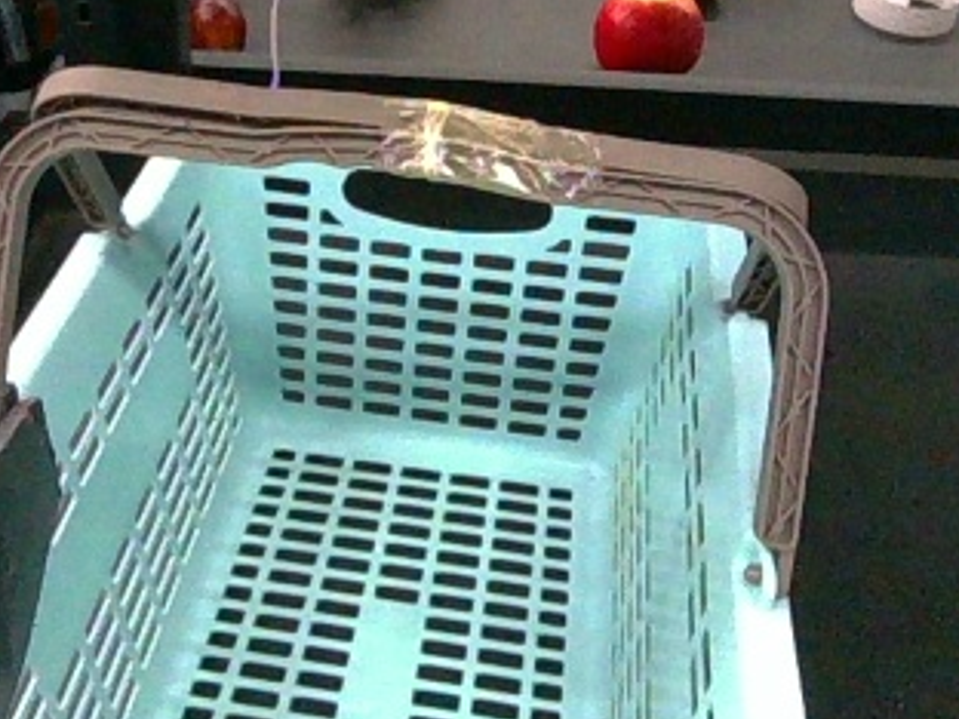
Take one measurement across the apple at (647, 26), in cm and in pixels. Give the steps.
Physical span: about 9.6 cm
Edge pixels: (594, 26), (705, 26)
Apparent span = 705 - 594 = 111 px
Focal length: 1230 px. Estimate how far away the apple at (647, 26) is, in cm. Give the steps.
Distance from the camera = focal length * physical span / apparent span = 1230 * 9.6 / 111 = 106.4 cm
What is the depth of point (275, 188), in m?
0.65
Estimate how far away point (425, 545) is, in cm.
65.0
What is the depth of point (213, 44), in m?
1.07
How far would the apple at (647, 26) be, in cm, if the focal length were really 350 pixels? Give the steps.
Distance from the camera = focal length * physical span / apparent span = 350 * 9.6 / 111 = 30.3 cm
